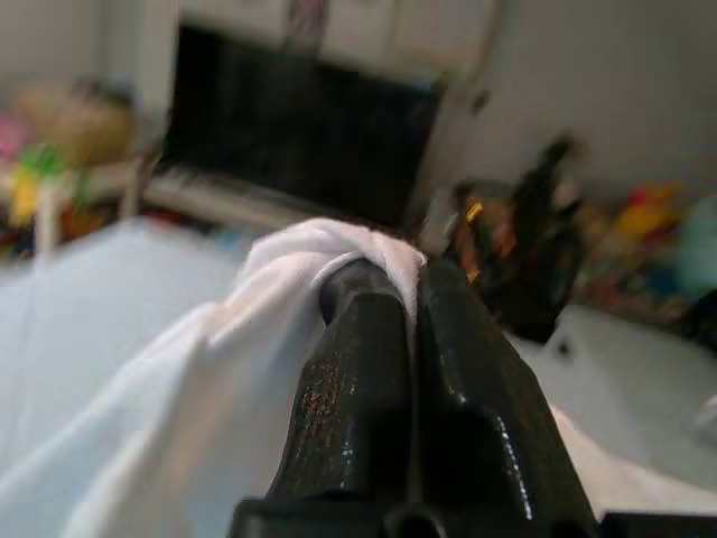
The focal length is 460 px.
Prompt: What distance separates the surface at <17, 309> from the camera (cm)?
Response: That's 48.7 centimeters.

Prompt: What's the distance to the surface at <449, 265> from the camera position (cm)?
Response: 8.9 centimeters or so.

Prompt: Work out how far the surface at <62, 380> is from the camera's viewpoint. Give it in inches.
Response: The camera is 16.3 inches from the surface at <62, 380>.

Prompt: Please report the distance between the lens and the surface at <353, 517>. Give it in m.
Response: 0.064 meters.

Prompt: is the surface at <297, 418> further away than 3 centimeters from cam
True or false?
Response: True.

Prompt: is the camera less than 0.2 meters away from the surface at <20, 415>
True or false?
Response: False.

